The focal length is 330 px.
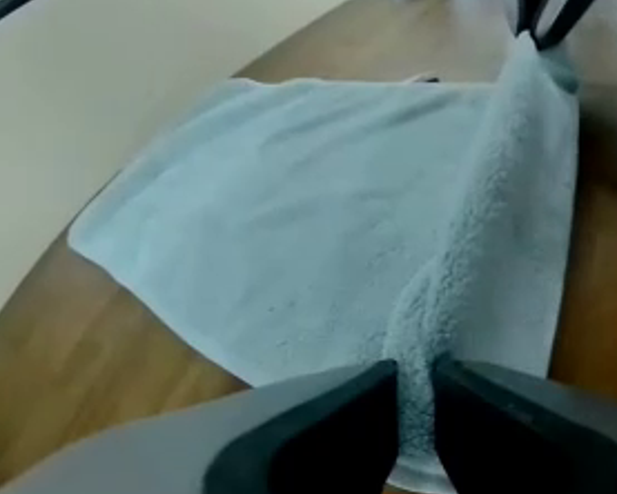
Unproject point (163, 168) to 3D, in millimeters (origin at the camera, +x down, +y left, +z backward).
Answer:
(-88, 173, -393)

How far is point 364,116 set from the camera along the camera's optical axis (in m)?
0.304

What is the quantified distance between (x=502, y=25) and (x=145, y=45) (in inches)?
19.90

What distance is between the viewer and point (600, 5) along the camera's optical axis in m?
0.293

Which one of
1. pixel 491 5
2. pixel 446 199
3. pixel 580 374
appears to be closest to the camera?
pixel 580 374

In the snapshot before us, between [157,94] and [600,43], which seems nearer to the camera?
[600,43]

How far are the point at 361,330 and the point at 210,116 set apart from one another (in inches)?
14.28

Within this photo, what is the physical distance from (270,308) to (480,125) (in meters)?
0.213

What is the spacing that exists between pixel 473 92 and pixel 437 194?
13.8 centimetres

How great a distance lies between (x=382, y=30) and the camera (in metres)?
0.457

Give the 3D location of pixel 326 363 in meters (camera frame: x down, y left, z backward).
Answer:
(0.063, -0.008, -0.179)

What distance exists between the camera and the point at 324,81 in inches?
15.37

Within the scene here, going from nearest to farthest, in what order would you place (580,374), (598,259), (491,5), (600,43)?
(580,374) → (598,259) → (600,43) → (491,5)

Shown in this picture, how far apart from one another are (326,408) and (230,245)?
0.201 meters

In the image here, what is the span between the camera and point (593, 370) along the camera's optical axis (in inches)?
4.58

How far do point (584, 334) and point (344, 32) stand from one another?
56.6 centimetres

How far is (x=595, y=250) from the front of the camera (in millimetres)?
145

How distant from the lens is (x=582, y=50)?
249 mm

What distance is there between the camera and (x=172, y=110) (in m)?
0.493

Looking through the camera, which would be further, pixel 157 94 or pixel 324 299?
pixel 157 94

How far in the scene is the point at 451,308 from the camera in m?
0.115

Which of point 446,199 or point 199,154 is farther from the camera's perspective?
point 199,154

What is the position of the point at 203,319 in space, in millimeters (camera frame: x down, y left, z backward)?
(49, 72, -236)
